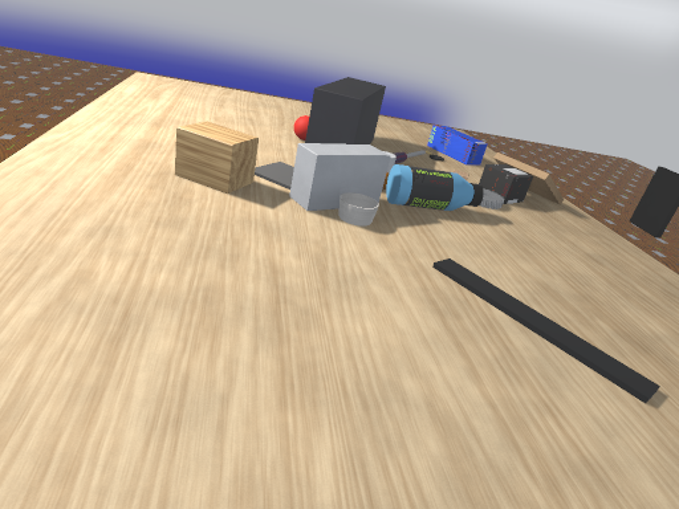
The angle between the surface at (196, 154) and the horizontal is 90°.
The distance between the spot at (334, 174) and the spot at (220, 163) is 4.9 inches.
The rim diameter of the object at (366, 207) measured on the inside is 1.6 inches.
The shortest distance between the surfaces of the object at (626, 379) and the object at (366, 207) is 3.7 inches.
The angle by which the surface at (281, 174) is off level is 1°.
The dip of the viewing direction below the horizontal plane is 27°.
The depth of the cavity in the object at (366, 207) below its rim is 0.7 inches.
